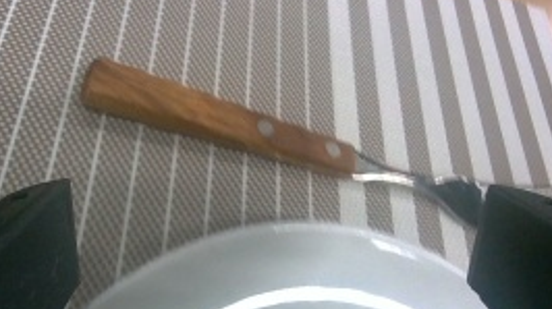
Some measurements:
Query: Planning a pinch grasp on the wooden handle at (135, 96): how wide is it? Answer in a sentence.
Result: The wooden handle at (135, 96) is approximately 14 mm in width.
